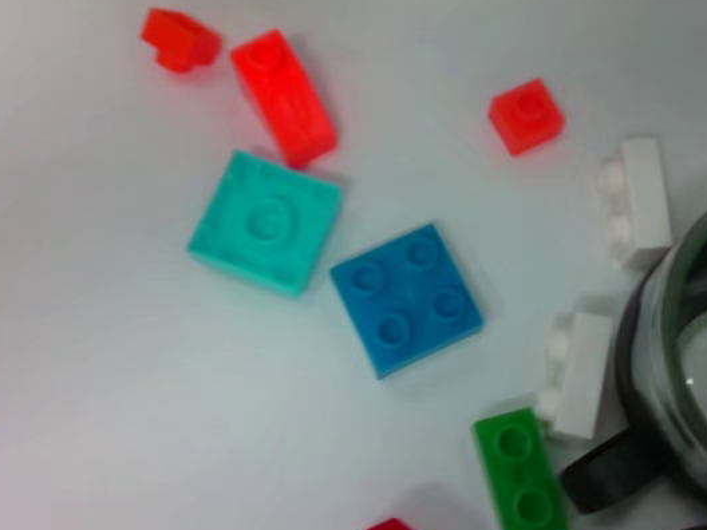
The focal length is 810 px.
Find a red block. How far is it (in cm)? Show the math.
Position in the image: (269, 71)
Edges: (252, 40), (317, 156)
Apparent size = √((317 − 252)² + (156 − 40)²) = 133 px
True size ≈ 3.7 cm
Distance = focal length × true size / apparent size = 810 × 3.7 / 133 = 22.5 cm
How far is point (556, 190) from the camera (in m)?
0.235
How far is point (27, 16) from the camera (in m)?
0.251
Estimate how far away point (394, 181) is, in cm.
23.5
